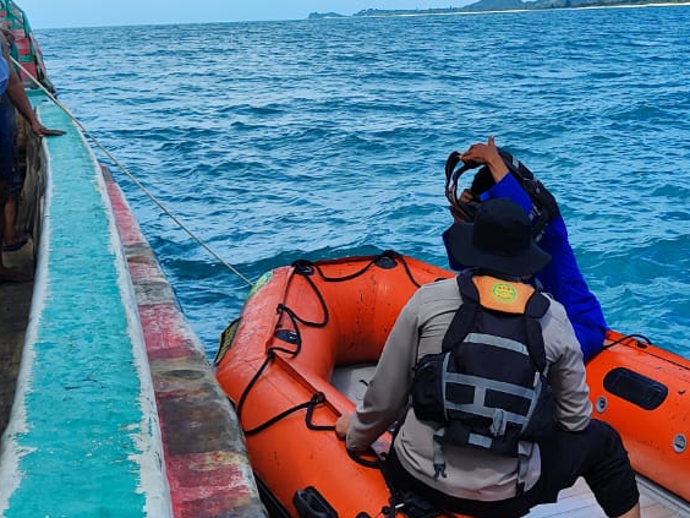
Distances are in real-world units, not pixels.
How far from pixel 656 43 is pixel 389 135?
36182 millimetres

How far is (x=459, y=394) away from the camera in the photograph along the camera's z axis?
2879 mm

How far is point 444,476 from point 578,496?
128 cm

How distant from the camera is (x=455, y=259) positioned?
2948mm

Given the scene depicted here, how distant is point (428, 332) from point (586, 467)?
0.74 metres

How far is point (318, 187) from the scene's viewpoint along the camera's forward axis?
1447 cm

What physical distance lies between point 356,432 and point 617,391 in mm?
1593

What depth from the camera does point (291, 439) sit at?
421cm

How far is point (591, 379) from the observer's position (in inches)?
183

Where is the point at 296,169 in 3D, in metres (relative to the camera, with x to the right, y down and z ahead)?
(-0.80, -1.54, 15.98)

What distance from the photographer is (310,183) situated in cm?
1487

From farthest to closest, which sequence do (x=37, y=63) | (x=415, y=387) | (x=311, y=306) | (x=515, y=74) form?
(x=515, y=74), (x=37, y=63), (x=311, y=306), (x=415, y=387)

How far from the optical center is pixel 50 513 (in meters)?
1.68

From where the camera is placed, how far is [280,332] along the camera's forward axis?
504cm

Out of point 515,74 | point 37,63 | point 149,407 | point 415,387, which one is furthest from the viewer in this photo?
point 515,74

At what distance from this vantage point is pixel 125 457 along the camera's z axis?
6.14 ft

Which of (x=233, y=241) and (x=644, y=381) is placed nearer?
(x=644, y=381)

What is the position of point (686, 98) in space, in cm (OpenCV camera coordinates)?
(869, -404, 2280)

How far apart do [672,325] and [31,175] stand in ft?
18.6

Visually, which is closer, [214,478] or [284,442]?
[214,478]

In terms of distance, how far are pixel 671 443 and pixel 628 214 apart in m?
8.24

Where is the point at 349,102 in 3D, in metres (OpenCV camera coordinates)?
(0.14, -4.29, 25.34)

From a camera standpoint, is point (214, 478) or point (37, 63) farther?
point (37, 63)
